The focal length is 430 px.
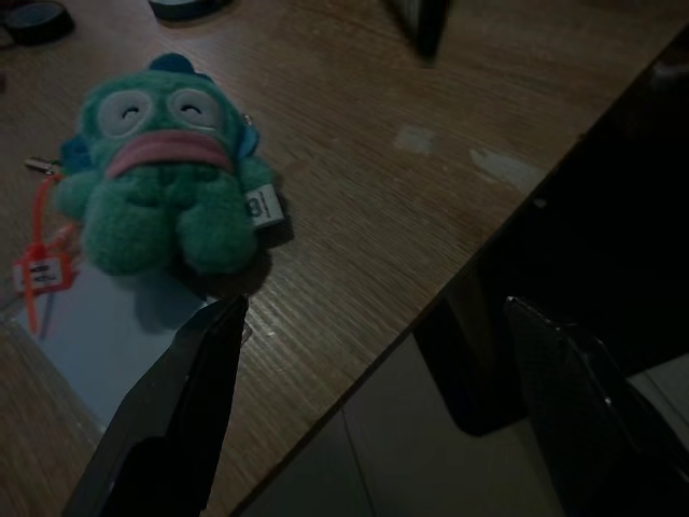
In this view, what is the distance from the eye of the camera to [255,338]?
0.16 meters

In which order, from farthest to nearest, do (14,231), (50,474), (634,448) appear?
1. (14,231)
2. (50,474)
3. (634,448)

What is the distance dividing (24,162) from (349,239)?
195 millimetres

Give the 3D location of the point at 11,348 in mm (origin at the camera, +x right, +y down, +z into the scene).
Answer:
(-133, 34, 170)

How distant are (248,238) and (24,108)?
210mm

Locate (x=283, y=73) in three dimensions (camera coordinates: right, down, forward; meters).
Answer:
(-0.037, -0.111, 0.255)

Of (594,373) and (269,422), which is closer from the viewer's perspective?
(594,373)

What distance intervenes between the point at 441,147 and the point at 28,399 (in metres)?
0.20

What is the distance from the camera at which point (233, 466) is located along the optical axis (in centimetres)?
13.8

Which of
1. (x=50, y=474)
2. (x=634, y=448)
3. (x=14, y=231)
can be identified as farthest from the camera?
(x=14, y=231)

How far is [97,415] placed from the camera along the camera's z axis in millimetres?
150

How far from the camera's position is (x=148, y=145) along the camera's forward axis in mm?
162

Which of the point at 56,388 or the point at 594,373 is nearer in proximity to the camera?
the point at 594,373

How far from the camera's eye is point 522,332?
3.95 inches

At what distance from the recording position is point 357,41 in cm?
26.4

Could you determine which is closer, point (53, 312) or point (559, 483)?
point (559, 483)

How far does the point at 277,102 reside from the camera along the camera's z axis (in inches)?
9.42

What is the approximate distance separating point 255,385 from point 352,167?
0.354ft

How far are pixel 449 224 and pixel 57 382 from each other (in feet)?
0.54

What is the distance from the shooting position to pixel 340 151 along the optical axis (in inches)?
8.32

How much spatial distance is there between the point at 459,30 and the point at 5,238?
26.9 centimetres

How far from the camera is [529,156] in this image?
0.20 meters

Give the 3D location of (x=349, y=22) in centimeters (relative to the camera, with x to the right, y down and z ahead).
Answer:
(0.2, -15.6, 27.8)
